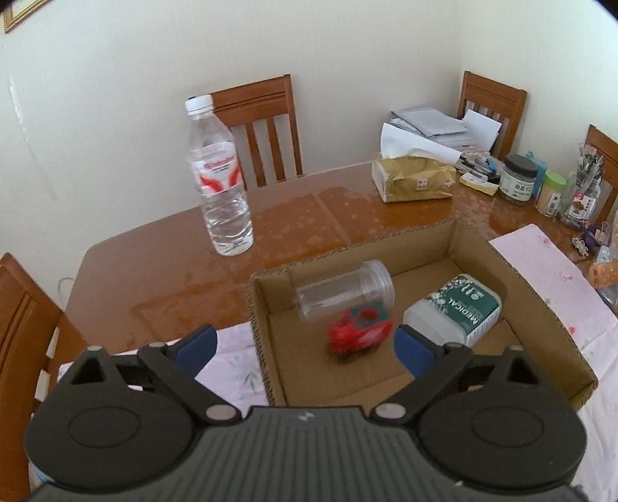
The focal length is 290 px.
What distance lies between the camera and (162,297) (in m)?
0.355

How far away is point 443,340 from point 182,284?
32.7 centimetres

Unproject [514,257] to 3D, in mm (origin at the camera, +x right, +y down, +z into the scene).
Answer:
(300, -3, 334)

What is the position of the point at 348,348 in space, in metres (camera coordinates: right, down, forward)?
(0.038, 0.079, 0.247)

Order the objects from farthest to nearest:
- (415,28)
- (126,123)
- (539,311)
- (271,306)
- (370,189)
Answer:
1. (415,28)
2. (126,123)
3. (370,189)
4. (271,306)
5. (539,311)

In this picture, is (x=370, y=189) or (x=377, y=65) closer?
(x=370, y=189)

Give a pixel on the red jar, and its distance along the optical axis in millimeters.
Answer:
[359,332], 230 millimeters

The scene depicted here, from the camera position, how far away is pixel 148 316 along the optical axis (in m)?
0.334

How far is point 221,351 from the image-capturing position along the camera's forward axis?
0.934 ft

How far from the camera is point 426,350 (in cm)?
10.4

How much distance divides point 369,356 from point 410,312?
0.057m

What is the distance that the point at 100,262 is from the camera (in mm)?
431

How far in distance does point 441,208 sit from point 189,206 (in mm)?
1022

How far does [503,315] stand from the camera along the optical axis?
0.826 ft

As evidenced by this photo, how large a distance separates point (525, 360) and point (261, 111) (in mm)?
1082

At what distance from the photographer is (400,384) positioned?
0.749 feet

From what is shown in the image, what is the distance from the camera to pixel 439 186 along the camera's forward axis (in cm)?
43.2

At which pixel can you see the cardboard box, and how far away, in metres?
(549, 321), 0.186 metres

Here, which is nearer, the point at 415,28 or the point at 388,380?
the point at 388,380
